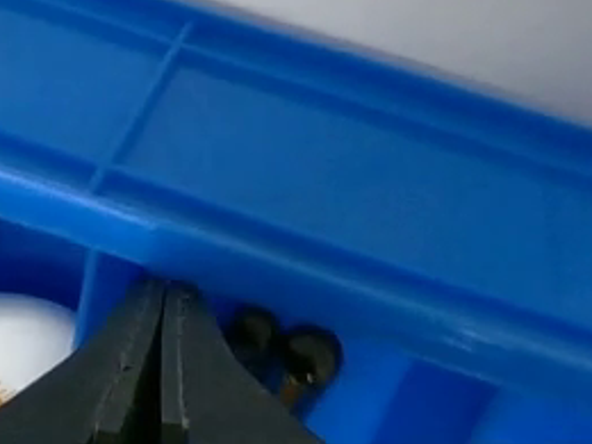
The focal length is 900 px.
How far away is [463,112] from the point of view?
0.668 ft

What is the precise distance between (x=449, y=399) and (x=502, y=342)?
0.395ft

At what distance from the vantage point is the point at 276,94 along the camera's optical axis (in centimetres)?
18.8

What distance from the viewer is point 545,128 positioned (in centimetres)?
20.4

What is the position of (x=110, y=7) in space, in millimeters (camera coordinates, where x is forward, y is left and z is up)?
(198, 42, 49)

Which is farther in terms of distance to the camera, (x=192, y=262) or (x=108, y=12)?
(x=108, y=12)

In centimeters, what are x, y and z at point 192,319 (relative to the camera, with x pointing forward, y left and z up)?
(12.1, 1.4, -1.3)

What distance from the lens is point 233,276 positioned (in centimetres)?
13.7

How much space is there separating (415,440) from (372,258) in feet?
0.432

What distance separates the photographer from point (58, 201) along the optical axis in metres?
0.134

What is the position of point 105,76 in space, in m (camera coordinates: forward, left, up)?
(0.175, 0.038, 0.029)

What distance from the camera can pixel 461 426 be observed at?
25.9 cm

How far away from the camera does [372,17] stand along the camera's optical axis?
200mm

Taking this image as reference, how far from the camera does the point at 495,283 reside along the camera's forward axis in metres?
0.154

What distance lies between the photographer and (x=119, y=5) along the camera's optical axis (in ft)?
0.656

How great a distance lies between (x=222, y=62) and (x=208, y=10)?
0.018m

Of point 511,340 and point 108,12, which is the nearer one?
point 511,340

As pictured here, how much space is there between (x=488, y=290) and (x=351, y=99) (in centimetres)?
6.1

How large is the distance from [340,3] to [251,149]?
0.164 ft

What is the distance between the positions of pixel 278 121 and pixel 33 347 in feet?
0.339
